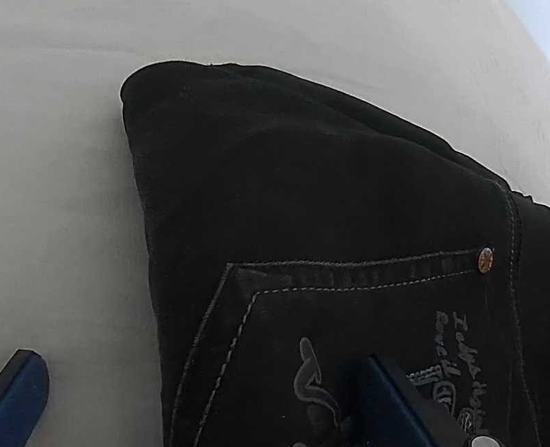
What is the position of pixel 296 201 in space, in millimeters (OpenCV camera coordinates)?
(6, -6, 114)

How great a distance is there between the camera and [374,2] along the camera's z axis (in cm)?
29.4

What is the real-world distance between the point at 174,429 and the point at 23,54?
0.140 metres

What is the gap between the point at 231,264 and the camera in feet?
0.329

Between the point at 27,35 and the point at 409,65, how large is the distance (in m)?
0.232

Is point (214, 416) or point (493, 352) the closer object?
point (214, 416)

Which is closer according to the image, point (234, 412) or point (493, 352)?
point (234, 412)

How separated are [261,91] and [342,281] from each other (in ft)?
0.219

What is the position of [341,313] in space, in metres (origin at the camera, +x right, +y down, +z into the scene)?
(0.018, 0.023, 0.108)

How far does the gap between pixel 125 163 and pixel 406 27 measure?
0.264 meters

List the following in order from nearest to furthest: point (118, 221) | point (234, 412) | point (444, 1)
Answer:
point (234, 412), point (118, 221), point (444, 1)

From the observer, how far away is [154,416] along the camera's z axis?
10.2 cm

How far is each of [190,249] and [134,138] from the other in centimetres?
4.6

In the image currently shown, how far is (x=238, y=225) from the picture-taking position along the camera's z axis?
0.347ft

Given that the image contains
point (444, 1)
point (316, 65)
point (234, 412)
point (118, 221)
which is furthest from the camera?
point (444, 1)

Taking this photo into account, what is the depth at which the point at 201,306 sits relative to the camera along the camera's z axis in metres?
0.097

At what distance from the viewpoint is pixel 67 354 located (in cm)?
9.8

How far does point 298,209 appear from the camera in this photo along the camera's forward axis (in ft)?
0.372

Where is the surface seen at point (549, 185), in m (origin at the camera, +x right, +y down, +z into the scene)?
(0.242, -0.035, 0.314)

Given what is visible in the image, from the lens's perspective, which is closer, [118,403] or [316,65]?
[118,403]

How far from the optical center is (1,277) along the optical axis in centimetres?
9.7

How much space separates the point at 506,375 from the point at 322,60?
174mm

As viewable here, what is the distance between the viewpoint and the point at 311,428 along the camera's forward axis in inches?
3.60
